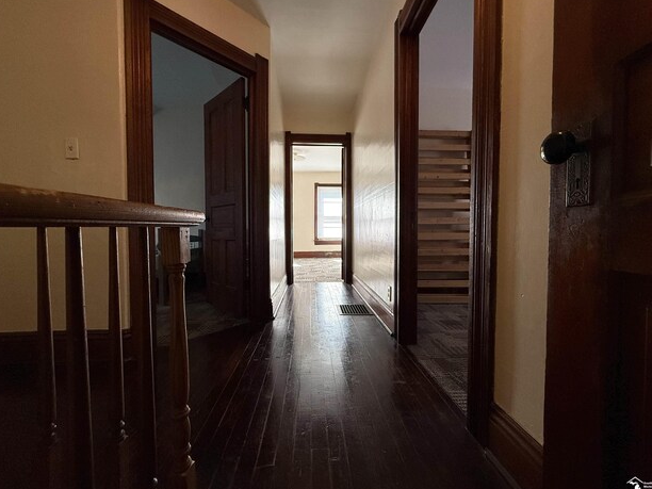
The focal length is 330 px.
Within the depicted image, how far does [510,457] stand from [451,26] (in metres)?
3.07

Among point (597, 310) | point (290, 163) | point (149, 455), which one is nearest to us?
point (597, 310)

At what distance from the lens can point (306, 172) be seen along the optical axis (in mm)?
9915

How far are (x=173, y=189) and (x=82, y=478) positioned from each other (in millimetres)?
4058

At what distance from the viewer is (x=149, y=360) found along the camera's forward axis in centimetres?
80

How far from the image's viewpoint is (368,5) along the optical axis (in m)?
2.51

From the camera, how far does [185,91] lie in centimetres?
400

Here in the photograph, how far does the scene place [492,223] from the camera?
43.8 inches

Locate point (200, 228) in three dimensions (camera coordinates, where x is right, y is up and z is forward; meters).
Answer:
(-1.58, 0.21, 4.13)

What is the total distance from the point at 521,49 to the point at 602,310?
0.84 metres

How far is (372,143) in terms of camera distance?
340cm

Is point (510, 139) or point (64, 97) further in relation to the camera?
point (64, 97)

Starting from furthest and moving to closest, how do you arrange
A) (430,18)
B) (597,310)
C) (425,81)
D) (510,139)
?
(425,81)
(430,18)
(510,139)
(597,310)

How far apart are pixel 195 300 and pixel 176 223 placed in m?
3.08

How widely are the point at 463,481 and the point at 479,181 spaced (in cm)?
99

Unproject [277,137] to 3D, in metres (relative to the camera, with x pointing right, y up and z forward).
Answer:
(-0.56, 1.24, 3.79)

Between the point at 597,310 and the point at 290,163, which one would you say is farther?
the point at 290,163

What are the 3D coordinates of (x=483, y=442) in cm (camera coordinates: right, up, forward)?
(56, -71, 117)

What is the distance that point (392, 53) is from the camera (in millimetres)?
2551

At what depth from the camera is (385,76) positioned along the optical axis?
2.81m

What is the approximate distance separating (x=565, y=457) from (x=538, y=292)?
434 millimetres

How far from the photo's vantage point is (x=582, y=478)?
574 mm
